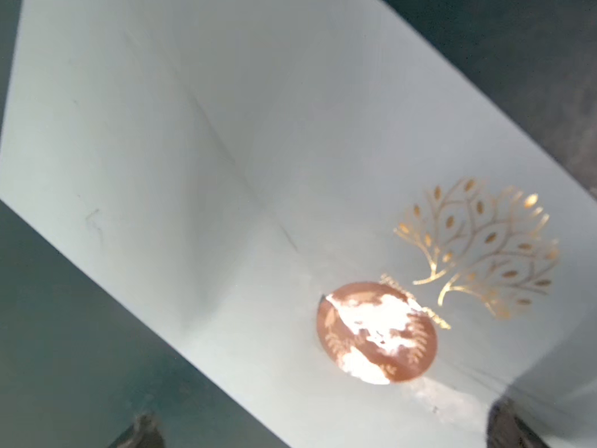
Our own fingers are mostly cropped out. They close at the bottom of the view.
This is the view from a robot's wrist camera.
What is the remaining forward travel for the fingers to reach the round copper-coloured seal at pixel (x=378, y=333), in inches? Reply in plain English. The round copper-coloured seal at pixel (x=378, y=333) lies ahead of the gripper tips, along the gripper axis, by 0.4 inches.
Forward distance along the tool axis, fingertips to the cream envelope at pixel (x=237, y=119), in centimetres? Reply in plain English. Projected onto the approach axis, the distance from the fingertips to the cream envelope at pixel (x=237, y=119) comes to 2.3 centimetres.
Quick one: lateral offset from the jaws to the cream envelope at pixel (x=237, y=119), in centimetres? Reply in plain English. The off-center distance of the cream envelope at pixel (x=237, y=119) from the gripper centerline is 1.9 centimetres left.
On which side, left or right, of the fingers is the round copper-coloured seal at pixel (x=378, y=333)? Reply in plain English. For alignment with the round copper-coloured seal at pixel (x=378, y=333), the direction of travel is right.
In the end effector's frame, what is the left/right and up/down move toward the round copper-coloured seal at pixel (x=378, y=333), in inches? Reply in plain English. To center the round copper-coloured seal at pixel (x=378, y=333) on the tool axis, the gripper moves 0.6 inches right and 0.9 inches up.
